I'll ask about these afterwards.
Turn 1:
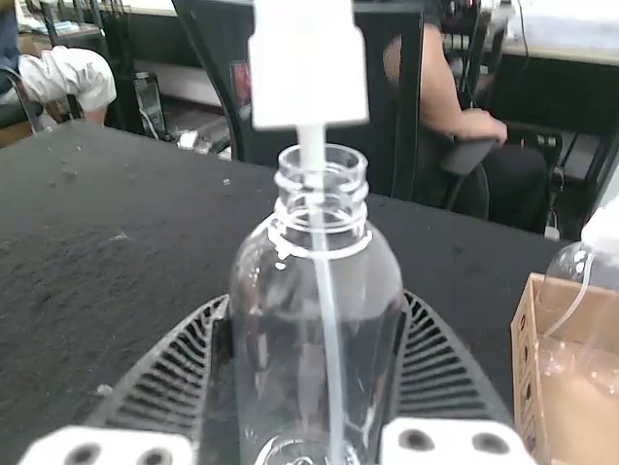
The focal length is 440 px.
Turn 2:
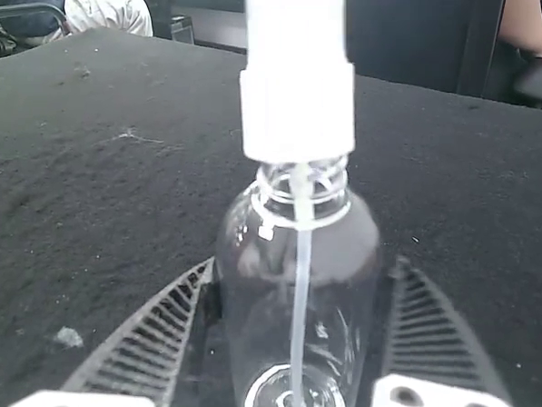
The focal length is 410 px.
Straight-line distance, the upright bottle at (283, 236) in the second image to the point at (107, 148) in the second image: 10 in.
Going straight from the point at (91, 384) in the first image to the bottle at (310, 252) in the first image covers 11 in.
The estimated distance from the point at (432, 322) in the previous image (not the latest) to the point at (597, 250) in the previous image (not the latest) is 8 in.
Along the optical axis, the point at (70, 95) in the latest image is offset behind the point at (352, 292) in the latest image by 12 in.
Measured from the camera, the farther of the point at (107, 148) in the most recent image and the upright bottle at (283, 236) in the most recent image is the point at (107, 148) in the most recent image.
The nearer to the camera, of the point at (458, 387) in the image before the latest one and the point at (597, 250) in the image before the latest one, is the point at (458, 387) in the image before the latest one.
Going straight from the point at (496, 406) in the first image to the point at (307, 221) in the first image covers 2 in.
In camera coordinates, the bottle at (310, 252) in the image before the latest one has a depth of 4 in.
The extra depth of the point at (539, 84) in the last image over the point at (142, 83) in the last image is 9 in.
